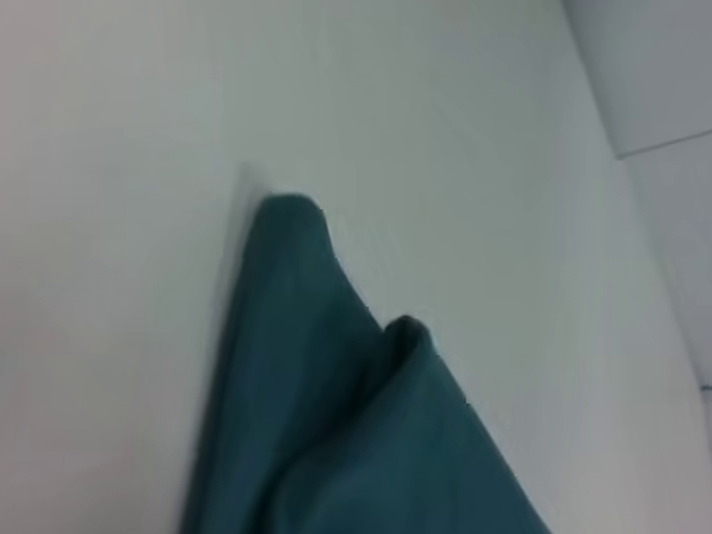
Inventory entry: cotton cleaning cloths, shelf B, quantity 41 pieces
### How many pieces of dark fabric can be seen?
One

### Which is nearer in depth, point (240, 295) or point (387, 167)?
Closer: point (240, 295)

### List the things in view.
A dark teal cloth, a smooth whitish surface and a light grey area with thin lines at the right.

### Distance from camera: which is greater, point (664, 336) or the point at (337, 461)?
Point (664, 336) is the more distant one.

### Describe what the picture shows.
A folded piece of dark teal fabric lies on a plain whitish surface, with a paler grey area with thin dark lines in the upper right.

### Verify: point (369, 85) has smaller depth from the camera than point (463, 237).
yes

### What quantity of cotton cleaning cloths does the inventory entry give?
41 pieces

